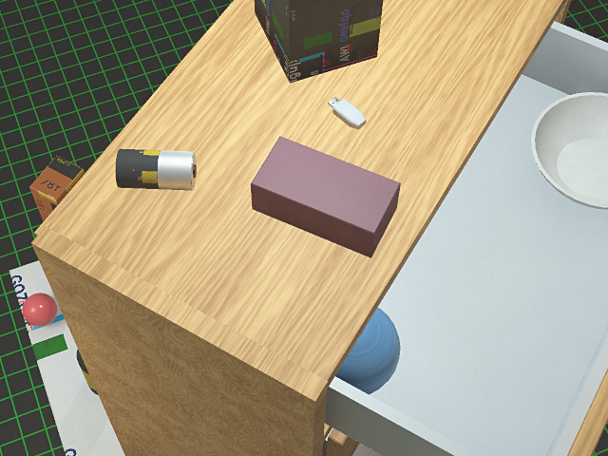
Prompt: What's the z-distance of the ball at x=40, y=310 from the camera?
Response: 1148 millimetres.

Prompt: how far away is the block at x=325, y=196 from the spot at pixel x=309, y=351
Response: 99 millimetres.

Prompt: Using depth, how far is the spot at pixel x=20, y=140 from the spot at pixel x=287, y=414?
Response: 1723 millimetres.

